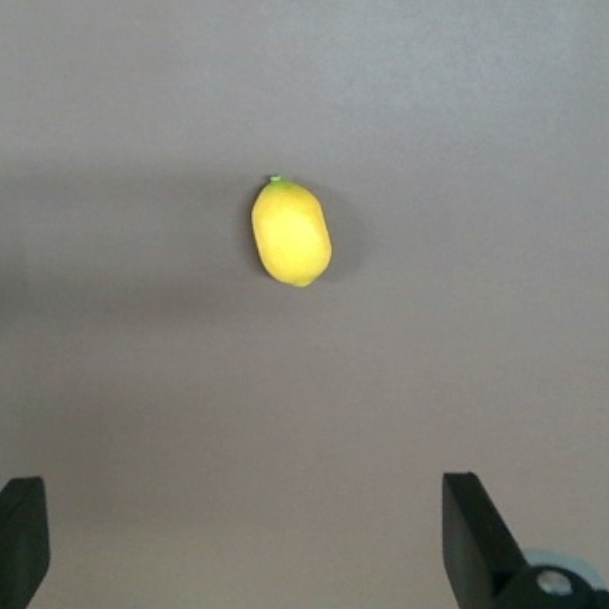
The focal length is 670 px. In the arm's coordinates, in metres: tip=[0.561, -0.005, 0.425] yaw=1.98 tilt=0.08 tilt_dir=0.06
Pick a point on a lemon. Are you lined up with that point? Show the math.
Lemon: pixel (292, 233)
Where the gripper would land: (284, 225)
Offset right in the picture ~ 0.006 m
Offset up in the picture ~ -0.007 m
Picture right, in the arm's axes = (cos(yaw), sin(yaw)) = (cos(1.98), sin(1.98)) = (-0.398, 0.917)
Picture up, in the arm's axes = (-sin(yaw), cos(yaw)) = (-0.917, -0.398)
Move = offset right * picture right + offset up * picture up = 0.006 * (-0.398, 0.917) + (-0.007) * (-0.917, -0.398) = (0.004, 0.008) m
Goal = tip + move = (0.561, -0.005) + (0.004, 0.008) = (0.565, 0.003) m
Length of the move = sqrt(0.004**2 + 0.008**2) = 0.009 m
Lined up (within 0.02 m)? 0.009 < 0.02, so yes
